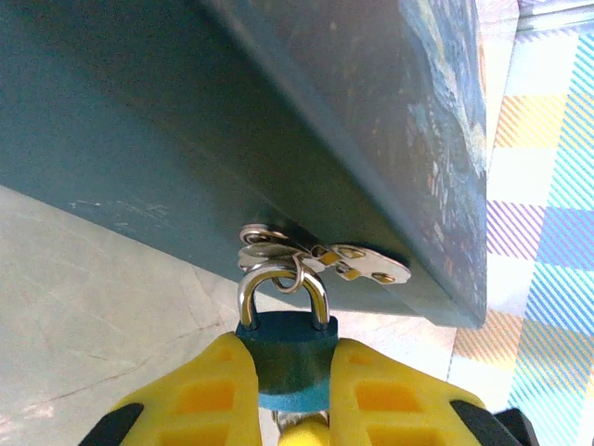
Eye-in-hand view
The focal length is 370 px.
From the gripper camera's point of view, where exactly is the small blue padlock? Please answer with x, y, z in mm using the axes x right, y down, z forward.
-2, 30, 80
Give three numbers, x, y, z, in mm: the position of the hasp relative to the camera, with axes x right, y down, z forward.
14, 8, 71
